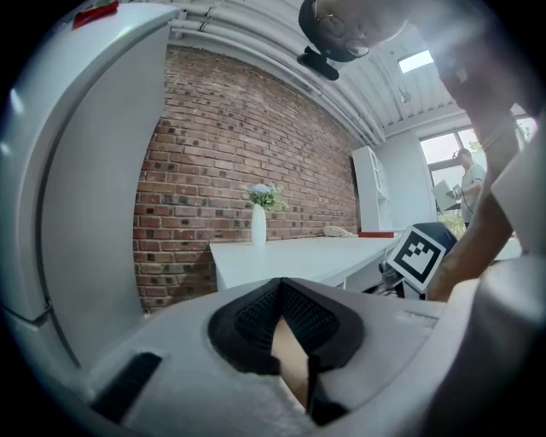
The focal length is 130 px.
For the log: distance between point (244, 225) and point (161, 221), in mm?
My estimate is 455 mm.

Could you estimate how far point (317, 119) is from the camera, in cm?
About 133 cm from the camera.

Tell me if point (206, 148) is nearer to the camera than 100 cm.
Yes.

